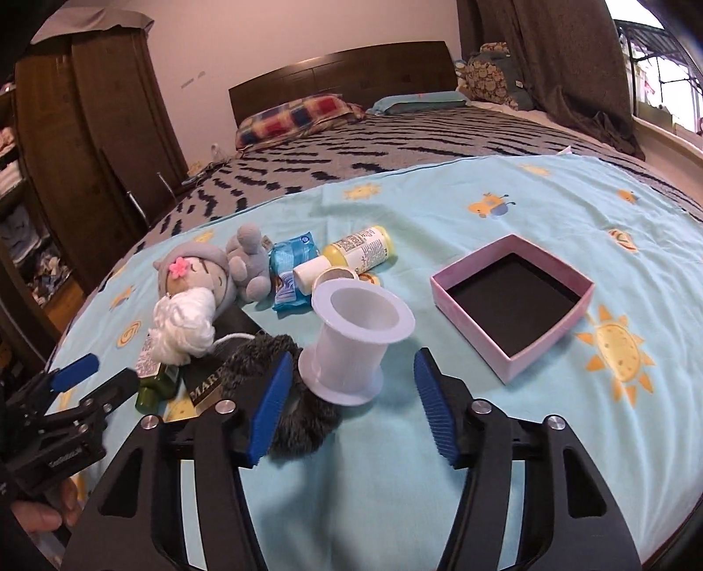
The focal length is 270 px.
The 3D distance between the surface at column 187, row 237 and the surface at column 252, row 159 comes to 85.2 centimeters.
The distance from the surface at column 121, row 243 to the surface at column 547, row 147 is 184.8 centimeters.
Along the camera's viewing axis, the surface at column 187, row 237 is 45.7 centimeters out.
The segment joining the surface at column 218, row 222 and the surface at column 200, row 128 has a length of 167.3 centimeters.
